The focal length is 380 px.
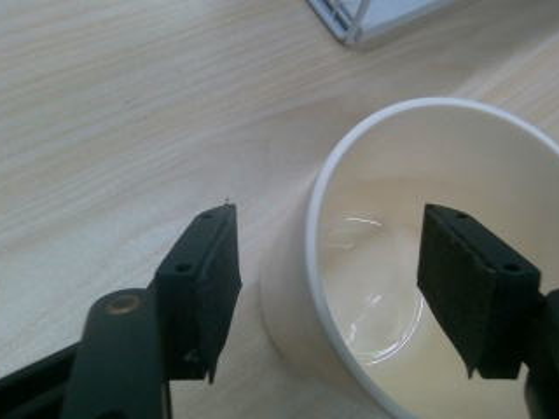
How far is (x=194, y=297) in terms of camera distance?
71 mm

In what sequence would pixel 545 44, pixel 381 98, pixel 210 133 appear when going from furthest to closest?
1. pixel 545 44
2. pixel 381 98
3. pixel 210 133

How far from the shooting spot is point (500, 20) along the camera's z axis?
0.774 feet

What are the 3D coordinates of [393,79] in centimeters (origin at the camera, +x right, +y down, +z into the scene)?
(6.4, -7.2, 20.8)

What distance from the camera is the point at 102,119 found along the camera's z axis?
17.5 centimetres

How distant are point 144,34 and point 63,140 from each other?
0.067 meters

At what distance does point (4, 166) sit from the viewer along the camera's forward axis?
0.162 metres

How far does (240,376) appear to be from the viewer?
15.2cm

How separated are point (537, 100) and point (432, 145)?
6.17 inches

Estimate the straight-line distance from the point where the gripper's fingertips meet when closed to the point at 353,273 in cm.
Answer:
6.4

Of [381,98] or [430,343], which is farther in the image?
[381,98]

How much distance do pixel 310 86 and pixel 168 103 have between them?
7.2 cm

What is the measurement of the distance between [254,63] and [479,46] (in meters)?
0.141

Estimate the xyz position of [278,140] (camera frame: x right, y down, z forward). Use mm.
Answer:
(0, -34, 186)

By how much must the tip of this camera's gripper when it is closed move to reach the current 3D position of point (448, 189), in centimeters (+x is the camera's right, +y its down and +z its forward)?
(4.4, -1.4, 1.6)

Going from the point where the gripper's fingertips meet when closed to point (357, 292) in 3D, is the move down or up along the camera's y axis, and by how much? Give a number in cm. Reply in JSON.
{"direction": "down", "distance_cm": 3.0}

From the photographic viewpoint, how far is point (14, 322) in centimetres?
14.6

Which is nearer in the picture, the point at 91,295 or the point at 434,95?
the point at 91,295

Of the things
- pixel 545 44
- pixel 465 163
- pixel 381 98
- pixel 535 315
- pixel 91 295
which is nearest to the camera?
pixel 535 315

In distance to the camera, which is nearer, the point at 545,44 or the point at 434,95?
the point at 434,95

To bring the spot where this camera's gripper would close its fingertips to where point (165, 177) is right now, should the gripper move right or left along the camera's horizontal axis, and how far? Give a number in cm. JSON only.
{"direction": "left", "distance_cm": 6.5}

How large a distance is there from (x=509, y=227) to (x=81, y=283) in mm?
160

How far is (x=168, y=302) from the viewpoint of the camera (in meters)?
0.072

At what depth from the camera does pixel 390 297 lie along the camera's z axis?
0.556 feet

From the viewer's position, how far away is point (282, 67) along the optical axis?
0.198m

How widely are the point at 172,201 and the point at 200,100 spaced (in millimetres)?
53

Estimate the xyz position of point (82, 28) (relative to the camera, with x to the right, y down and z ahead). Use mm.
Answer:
(-95, -88, 187)
